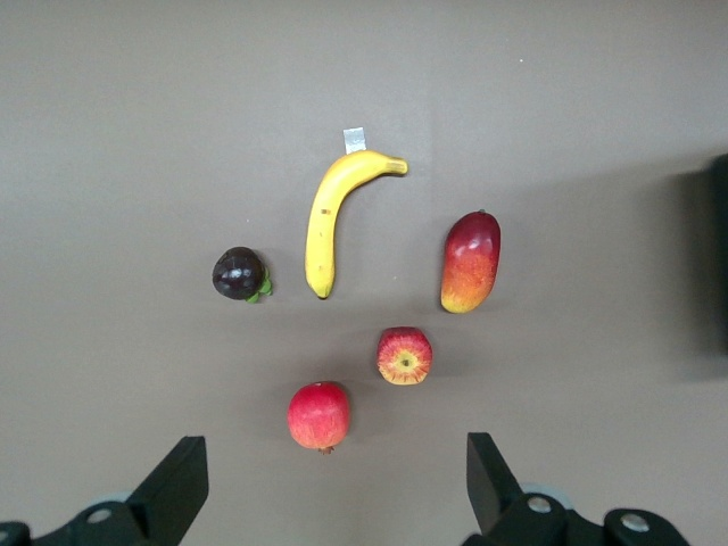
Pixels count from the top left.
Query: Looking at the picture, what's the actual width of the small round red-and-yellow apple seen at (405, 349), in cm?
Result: Around 6.2 cm
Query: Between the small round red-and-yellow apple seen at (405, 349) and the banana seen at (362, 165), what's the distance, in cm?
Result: Around 21.6 cm
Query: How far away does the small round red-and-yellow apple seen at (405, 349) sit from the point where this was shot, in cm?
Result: Around 50.1 cm
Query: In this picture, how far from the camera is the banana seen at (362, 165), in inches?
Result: Around 19.9 in
